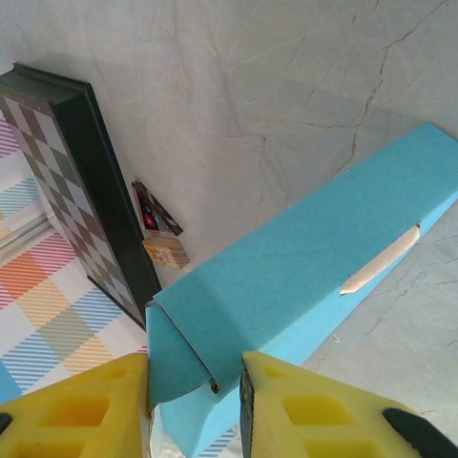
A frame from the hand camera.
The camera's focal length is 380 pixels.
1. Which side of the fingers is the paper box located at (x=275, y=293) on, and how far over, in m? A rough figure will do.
Best guess: 0.02 m right.
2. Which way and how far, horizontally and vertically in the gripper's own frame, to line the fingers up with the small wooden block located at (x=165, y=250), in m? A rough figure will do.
Shift 0.03 m left and 0.12 m down.
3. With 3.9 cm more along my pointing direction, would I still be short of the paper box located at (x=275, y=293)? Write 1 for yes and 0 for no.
0
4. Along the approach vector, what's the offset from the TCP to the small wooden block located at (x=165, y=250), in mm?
About 273 mm.
